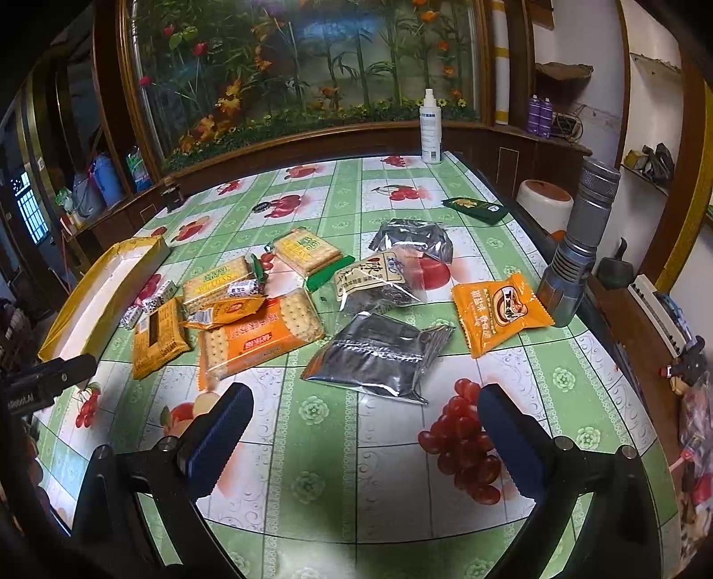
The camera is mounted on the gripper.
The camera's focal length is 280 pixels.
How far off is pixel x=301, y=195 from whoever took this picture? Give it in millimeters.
473 millimeters
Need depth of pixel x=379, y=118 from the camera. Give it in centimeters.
108.2 centimeters
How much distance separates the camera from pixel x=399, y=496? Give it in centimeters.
14.1 centimeters
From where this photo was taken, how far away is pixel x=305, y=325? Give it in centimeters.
22.5 centimeters
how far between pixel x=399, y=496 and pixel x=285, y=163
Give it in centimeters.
137.7 centimeters
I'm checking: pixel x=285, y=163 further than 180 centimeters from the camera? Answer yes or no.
No
